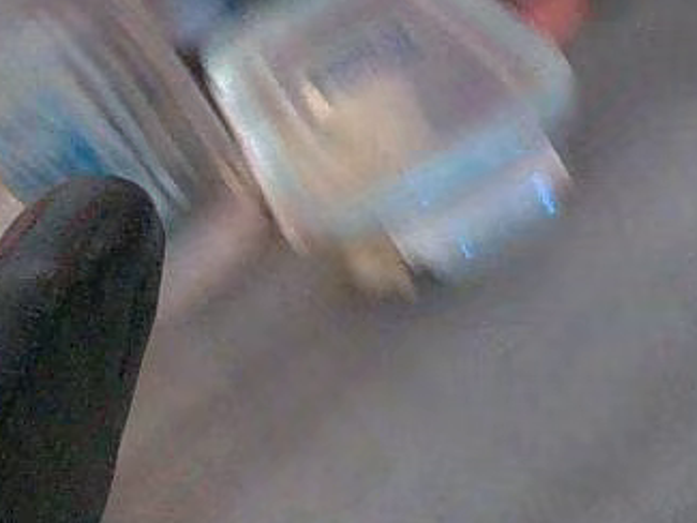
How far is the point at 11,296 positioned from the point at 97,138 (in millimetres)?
253

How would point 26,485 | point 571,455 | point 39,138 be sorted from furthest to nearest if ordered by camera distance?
point 39,138
point 571,455
point 26,485

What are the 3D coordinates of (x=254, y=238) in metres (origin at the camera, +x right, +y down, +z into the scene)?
(-0.038, -0.010, 0.358)

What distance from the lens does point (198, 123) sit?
1.100 feet

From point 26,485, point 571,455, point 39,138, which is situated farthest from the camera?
point 39,138

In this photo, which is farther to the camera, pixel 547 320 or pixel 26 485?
pixel 547 320

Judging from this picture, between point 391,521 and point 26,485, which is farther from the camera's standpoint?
point 391,521

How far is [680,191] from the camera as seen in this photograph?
297 millimetres

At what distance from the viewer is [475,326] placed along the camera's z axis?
0.294 meters

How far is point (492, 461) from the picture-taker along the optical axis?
0.262m

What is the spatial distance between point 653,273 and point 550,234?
40mm

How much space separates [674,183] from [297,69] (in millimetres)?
144

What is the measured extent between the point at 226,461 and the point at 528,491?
103mm

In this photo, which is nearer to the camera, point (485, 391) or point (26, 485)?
point (26, 485)

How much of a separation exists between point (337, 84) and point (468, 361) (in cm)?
10.9

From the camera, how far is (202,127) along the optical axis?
33.7 centimetres

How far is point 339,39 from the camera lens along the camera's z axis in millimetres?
328

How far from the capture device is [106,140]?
317 mm

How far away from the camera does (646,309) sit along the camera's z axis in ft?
0.899

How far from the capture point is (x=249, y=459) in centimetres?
29.6

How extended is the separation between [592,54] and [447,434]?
0.177 m

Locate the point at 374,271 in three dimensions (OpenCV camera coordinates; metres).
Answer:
(0.009, 0.003, 0.295)

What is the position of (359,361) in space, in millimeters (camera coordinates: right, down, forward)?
(4, 33, 303)
